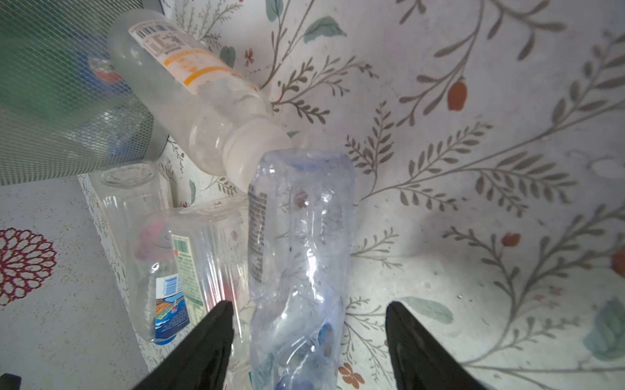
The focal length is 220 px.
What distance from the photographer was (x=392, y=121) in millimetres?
109

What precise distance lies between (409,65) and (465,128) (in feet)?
0.12

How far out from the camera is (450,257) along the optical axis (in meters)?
0.11

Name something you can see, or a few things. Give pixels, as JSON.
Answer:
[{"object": "crumpled clear bottle", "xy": [297, 236]}]

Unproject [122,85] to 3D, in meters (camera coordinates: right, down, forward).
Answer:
(-0.167, -0.087, 0.194)

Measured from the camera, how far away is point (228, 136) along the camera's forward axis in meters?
0.11

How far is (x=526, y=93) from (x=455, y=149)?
2.8 cm

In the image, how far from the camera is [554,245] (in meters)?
0.08

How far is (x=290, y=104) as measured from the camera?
14.3cm

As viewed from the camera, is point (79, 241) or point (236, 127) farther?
point (79, 241)

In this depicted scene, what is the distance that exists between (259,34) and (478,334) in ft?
0.67

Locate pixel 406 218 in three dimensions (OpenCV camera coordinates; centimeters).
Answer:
(5.0, 1.4, 11.4)

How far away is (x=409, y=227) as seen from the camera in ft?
0.37

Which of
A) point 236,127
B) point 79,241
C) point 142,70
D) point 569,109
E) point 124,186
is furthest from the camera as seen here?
point 79,241

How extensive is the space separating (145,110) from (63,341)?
65.2cm

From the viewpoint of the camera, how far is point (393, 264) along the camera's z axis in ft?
0.40

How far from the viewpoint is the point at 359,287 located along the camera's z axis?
13.8 centimetres

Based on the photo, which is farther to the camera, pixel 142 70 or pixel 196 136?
pixel 142 70
